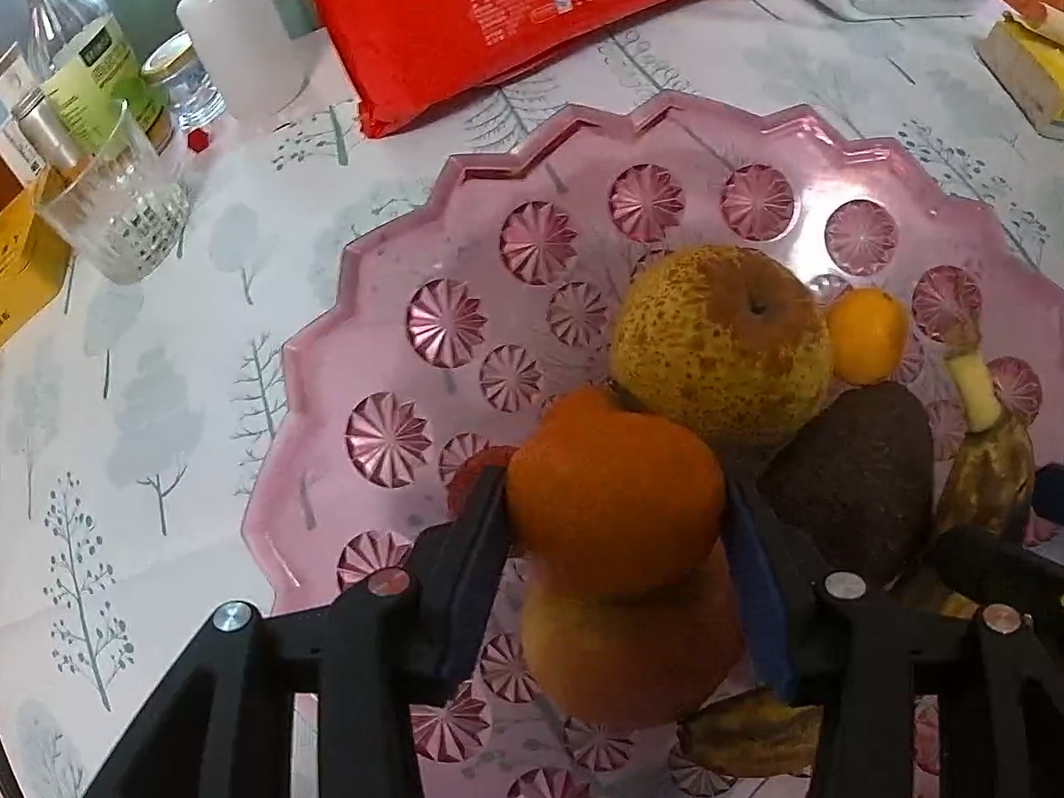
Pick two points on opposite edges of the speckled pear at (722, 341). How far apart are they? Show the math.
Actual size: about 6.9 cm
Edges: (629, 287), (825, 401)
Size in pixels = sqrt((825 - 629)^2 + (401 - 287)^2) = 227 px
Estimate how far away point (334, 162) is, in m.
0.270
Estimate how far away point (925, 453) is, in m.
0.147
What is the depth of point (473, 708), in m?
0.126
